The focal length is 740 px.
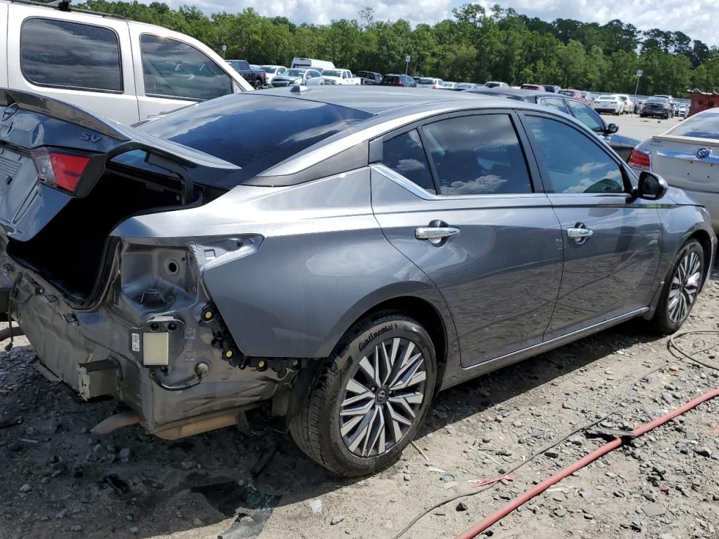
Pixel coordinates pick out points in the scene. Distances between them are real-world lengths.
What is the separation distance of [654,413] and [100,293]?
3.33 meters

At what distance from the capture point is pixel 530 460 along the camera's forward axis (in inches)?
151

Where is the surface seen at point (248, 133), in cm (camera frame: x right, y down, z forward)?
(-53, -65, 354)

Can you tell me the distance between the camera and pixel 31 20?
21.3 ft

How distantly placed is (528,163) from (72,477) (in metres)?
2.84

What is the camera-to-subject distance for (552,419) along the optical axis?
14.2ft

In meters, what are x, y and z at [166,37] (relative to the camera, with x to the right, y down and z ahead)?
(-1.89, -2.28, 7.25)

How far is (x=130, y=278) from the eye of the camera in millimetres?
2758

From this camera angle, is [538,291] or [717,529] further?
[538,291]

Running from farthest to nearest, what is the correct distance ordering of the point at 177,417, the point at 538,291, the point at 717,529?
the point at 538,291
the point at 717,529
the point at 177,417

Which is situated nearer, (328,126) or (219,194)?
(219,194)

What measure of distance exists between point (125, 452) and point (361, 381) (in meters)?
1.25

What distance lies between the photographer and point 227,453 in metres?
3.65

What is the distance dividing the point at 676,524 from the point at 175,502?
7.38 feet

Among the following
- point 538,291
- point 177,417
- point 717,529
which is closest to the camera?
point 177,417

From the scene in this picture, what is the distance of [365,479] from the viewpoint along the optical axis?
354 cm

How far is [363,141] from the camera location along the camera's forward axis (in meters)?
3.33

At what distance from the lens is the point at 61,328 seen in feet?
10.2

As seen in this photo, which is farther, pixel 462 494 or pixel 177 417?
pixel 462 494

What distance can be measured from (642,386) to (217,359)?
3.21m

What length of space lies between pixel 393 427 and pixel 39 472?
165 cm

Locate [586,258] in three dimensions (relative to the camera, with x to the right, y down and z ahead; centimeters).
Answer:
(134, -7, 441)

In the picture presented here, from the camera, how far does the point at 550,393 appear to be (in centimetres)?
469
